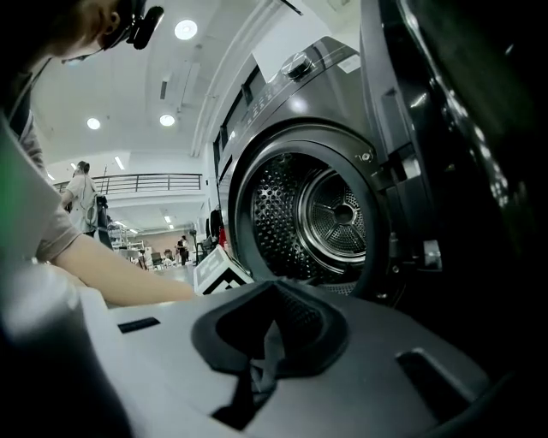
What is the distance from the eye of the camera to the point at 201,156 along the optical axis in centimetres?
523.5

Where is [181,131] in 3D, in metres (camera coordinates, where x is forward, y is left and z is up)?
(3.830, 3.653, 3.412)

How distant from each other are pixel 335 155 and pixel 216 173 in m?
5.084

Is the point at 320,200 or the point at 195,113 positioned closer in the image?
the point at 320,200

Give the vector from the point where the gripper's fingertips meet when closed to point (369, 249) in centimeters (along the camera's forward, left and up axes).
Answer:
(3.7, -13.0, 1.3)

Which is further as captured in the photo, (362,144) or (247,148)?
(247,148)

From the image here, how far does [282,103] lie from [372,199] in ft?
0.772

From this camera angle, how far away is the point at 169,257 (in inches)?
163.87

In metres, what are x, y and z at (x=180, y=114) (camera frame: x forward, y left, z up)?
(3.163, 3.287, 3.640)

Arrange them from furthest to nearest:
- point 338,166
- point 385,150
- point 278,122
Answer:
point 278,122 → point 338,166 → point 385,150

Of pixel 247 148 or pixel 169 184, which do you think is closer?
pixel 247 148

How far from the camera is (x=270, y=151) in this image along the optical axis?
0.885 ft

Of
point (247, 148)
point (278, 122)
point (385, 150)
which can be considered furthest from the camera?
point (247, 148)

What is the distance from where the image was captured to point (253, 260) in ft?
1.432

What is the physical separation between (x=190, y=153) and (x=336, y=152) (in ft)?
22.464

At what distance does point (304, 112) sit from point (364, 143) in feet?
0.365

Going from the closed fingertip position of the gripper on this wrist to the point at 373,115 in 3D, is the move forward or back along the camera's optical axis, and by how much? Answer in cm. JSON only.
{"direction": "back", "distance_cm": 2.9}

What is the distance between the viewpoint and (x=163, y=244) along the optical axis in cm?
443.2

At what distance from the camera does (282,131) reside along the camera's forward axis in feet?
0.765

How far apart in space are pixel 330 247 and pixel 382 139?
0.663 metres

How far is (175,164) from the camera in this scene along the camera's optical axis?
4.490 m

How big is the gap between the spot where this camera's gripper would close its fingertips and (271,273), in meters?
0.351

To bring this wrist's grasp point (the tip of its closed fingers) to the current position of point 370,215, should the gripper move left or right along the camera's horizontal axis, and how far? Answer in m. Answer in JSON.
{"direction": "right", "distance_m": 0.127}

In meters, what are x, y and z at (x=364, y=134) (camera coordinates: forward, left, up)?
(0.122, -0.110, 0.102)

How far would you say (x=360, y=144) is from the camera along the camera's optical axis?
0.444 ft

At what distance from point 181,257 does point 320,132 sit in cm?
519.5

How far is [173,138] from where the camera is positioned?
394.0cm
